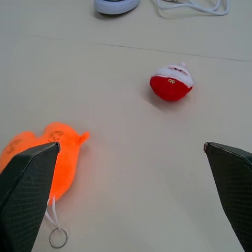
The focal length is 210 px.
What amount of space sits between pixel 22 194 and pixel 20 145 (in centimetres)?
16.2

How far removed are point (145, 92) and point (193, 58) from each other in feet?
0.36

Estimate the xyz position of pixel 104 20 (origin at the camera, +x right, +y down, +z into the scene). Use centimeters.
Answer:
(-4.6, -22.4, 43.5)

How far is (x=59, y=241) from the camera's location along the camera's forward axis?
196 mm

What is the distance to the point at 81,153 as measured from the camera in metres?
0.25

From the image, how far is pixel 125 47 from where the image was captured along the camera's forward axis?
37.3 centimetres

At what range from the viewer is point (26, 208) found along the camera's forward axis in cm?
6.5

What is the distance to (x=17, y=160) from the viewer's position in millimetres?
71

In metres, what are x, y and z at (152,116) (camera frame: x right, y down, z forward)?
(0.036, -0.013, 0.281)

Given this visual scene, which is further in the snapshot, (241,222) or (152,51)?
(152,51)

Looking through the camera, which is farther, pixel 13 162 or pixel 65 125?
pixel 65 125

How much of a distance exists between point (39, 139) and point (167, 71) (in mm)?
176

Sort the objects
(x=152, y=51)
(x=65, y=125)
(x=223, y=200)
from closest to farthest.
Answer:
(x=223, y=200) < (x=65, y=125) < (x=152, y=51)

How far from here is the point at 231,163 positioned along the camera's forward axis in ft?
0.26

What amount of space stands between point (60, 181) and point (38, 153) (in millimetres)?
131

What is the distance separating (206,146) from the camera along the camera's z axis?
105 millimetres

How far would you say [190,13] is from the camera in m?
0.42

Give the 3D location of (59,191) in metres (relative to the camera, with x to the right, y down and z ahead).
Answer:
(-0.064, 0.063, 0.198)

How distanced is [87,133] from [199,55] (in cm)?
23.8

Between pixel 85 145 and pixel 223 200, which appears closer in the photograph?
pixel 223 200

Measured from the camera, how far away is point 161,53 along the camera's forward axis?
1.169 feet

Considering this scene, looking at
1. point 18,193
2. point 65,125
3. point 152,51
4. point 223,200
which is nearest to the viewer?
point 18,193

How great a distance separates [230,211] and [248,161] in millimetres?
23
